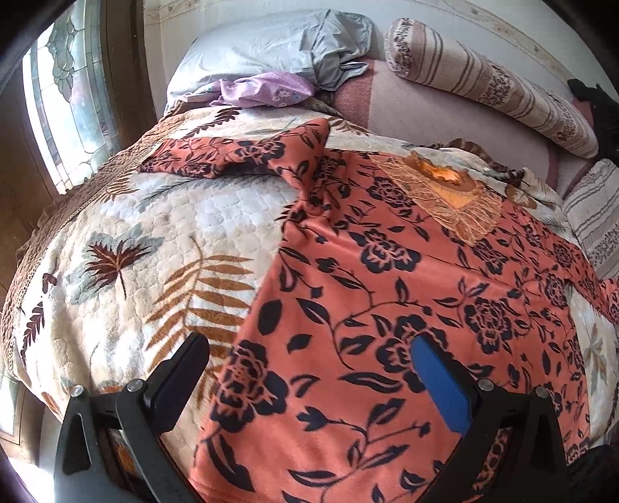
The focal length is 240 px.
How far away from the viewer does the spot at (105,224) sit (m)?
About 0.256 metres.
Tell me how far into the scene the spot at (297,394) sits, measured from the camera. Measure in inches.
About 6.0 inches.
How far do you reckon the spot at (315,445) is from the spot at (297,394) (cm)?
About 4.1 centimetres.
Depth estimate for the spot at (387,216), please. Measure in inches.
About 11.4 inches.
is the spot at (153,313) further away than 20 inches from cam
Nope.
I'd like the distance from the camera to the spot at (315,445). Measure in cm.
About 13.0 centimetres.
